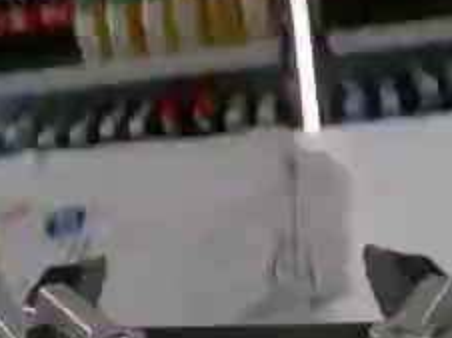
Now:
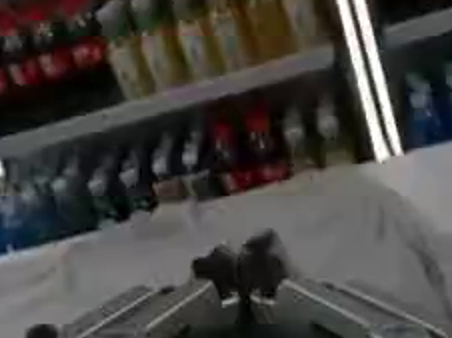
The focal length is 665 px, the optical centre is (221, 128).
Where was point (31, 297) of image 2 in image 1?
out of view
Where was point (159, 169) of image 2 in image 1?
[106, 131]
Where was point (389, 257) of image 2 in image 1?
[240, 205]
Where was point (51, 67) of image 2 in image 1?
[19, 22]
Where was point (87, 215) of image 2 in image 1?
hidden
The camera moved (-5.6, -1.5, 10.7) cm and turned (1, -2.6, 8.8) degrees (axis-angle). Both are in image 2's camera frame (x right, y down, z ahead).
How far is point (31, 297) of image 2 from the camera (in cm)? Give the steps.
In image 1: out of view, so can't triangulate
Depth by eye ≈ 50.3 cm
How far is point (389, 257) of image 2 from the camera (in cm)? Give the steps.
In image 1: (240, 205)
Lens distortion: small
Without the rotation = (240, 205) rotated by (-1, 2.6, -8.8) degrees = (283, 211)
Shift in x = 283 − 389 = -106 px
Pixels from centre = 283 − 221 = 62 px
Depth = (focal length × move right − pixels from centre × move ahead) ÷ shift = (665 × (-5.6) − 62 × 10.7) ÷ (-106) = (-3724 − 663.4) ÷ (-106) = -4387.4 ÷ (-106) = 41.4 cm
